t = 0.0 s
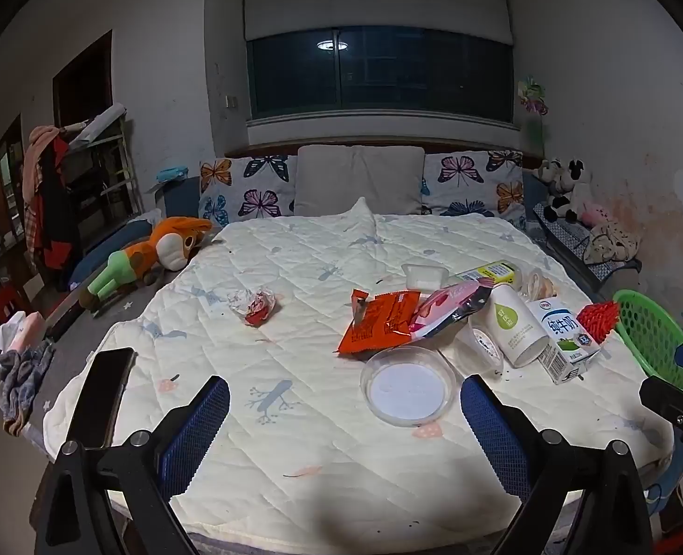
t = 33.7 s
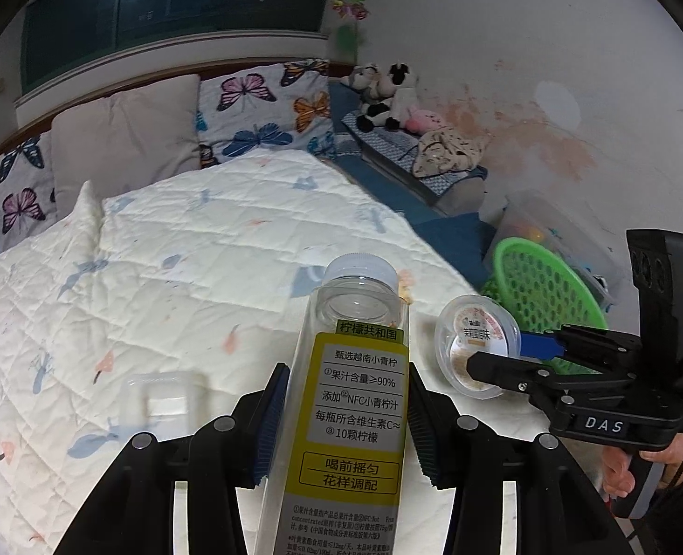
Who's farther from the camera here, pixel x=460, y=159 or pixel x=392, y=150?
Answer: pixel x=392, y=150
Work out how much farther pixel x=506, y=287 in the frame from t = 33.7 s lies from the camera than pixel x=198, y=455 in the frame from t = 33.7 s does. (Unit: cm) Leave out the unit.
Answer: 24.9
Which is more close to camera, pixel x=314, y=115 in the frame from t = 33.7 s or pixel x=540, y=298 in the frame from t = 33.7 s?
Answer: pixel x=540, y=298 in the frame from t = 33.7 s
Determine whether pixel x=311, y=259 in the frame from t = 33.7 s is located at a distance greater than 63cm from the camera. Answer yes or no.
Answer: No
